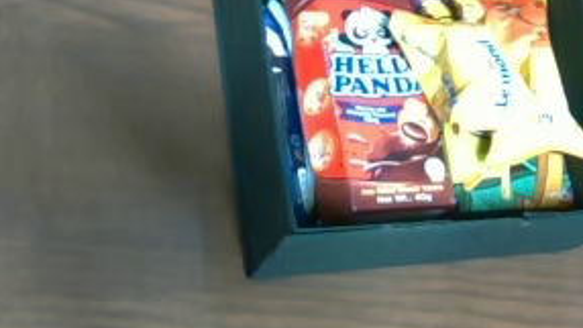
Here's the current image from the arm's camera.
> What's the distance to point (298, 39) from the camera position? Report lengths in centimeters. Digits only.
37.3
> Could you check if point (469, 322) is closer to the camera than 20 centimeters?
no
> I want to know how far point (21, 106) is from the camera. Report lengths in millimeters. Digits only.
354
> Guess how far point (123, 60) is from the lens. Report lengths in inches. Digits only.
15.0
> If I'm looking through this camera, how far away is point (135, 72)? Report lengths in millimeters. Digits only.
379
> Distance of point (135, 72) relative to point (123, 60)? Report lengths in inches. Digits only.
0.4
